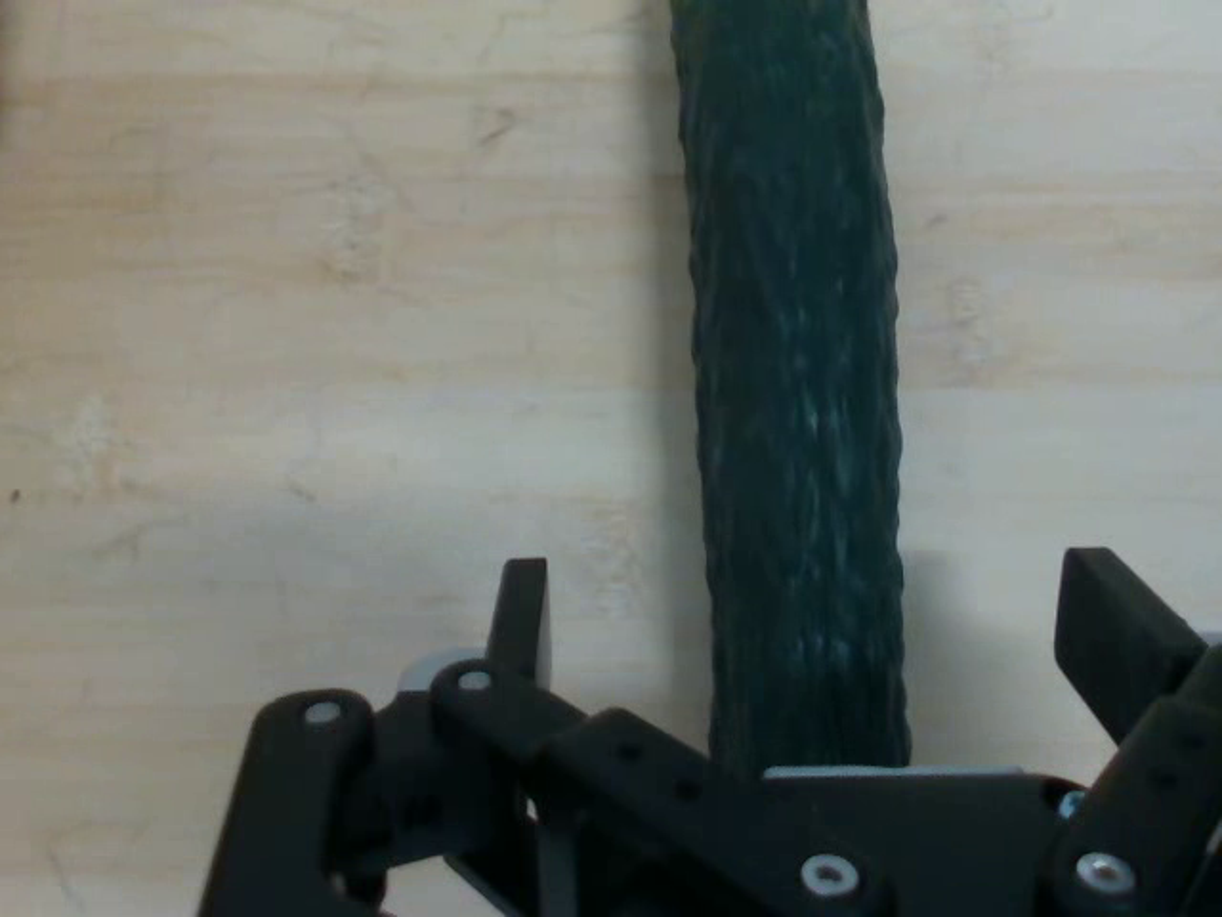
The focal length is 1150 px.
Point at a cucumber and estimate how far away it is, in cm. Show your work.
Pixel: (800, 423)
Endpoints: (695, 388), (896, 377)
Size in pixels = sqrt((896 - 695)^2 + (388 - 377)^2) = 201 px
Physical size ≈ 3.6 cm
Distance from the camera = focal length * physical size / size in pixels = 1150 * 3.6 / 201 = 20.6 cm
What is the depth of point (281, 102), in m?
0.256
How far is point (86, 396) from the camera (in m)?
0.242
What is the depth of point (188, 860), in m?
0.221
